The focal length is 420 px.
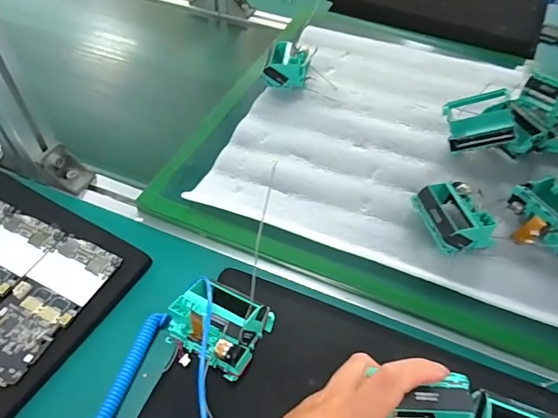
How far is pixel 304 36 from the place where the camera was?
661mm

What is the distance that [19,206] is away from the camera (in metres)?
0.436

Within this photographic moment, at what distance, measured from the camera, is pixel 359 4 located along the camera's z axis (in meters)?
0.768

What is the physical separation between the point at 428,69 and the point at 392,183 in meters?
0.262

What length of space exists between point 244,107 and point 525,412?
0.433 meters

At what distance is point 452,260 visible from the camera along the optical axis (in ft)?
1.327

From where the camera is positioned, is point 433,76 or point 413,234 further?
point 433,76

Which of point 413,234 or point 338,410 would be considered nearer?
point 338,410

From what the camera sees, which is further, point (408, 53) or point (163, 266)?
point (408, 53)

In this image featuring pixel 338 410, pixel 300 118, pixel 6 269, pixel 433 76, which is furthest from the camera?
pixel 433 76

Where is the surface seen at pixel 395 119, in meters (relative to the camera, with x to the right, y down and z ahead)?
(0.151, -0.115, 0.545)

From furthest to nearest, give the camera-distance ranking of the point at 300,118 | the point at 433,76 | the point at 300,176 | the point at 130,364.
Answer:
the point at 433,76 > the point at 300,118 > the point at 300,176 > the point at 130,364

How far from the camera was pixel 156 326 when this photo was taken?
1.202ft

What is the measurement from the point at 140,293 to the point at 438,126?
0.404 meters

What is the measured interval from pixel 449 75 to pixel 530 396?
45.5 cm

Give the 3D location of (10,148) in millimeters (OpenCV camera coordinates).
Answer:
(-285, -65, 449)

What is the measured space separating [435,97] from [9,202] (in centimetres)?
53.4

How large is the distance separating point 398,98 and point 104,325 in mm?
452

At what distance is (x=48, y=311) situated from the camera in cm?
36.9

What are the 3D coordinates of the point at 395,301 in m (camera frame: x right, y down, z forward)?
(0.114, 0.091, 0.413)

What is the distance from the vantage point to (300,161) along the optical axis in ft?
1.599

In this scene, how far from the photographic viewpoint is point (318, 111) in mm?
547

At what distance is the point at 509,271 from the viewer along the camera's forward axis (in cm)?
40.4
